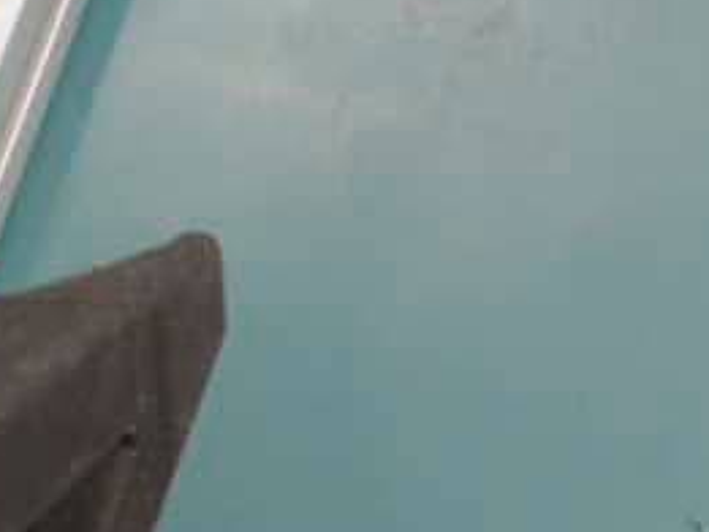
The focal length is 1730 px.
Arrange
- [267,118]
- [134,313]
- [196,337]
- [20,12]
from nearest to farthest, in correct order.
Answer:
[134,313]
[196,337]
[20,12]
[267,118]

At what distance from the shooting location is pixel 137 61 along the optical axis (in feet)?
1.006

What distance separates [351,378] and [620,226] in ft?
0.177

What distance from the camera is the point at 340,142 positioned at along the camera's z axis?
0.299 metres

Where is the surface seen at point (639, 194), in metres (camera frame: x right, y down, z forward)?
(0.049, -0.012, 0.295)

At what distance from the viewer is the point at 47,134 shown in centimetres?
29.8

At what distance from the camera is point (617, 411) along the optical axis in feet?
0.899

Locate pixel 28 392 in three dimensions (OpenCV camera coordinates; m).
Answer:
(-0.019, 0.007, 0.103)

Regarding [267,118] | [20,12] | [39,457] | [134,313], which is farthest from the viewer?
[267,118]

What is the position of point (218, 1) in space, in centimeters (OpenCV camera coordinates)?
(-2.5, -4.8, 31.4)

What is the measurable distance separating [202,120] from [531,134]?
0.057 metres

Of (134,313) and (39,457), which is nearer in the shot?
(39,457)

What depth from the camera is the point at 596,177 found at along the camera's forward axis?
297 millimetres

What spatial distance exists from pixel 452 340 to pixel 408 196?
28 mm

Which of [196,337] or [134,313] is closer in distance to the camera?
[134,313]

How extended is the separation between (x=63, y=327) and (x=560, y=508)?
0.528ft

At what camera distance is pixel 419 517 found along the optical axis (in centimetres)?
26.5

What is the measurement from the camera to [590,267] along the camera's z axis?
0.943 feet

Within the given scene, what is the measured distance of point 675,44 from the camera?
312 millimetres

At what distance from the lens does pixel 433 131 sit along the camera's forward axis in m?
0.301

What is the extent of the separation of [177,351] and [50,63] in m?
0.166

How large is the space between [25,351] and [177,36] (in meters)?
0.205

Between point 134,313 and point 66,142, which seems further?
point 66,142
